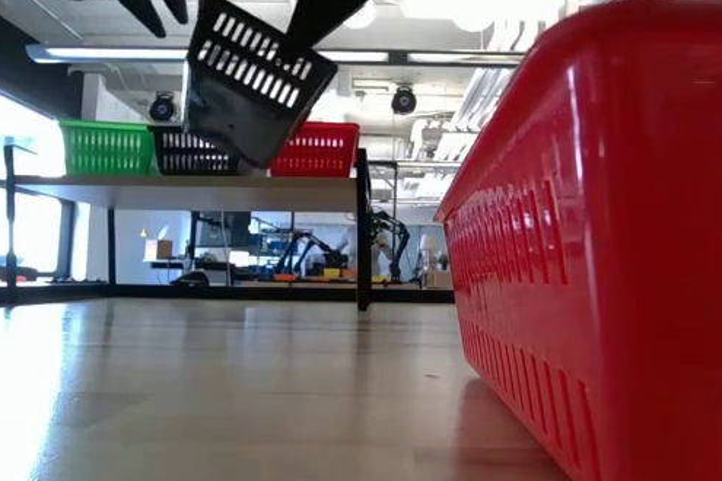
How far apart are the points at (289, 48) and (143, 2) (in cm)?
16.2
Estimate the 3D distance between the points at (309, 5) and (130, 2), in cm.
17.3
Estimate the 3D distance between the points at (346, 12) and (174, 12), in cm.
16.5
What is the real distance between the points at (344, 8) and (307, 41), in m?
0.037
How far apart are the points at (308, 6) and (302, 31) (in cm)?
1.7
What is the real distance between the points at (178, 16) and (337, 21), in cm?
15.5
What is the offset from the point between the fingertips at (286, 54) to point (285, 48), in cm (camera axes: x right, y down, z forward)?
0.0, -0.2, -0.6
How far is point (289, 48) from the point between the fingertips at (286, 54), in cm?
0.7
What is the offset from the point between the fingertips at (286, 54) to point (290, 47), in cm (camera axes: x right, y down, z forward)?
0.5, -0.3, -0.6
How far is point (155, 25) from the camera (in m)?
0.417
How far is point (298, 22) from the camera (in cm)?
35.0
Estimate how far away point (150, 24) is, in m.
0.414
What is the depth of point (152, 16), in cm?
41.8
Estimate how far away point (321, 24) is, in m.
0.351
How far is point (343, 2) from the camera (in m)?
0.343
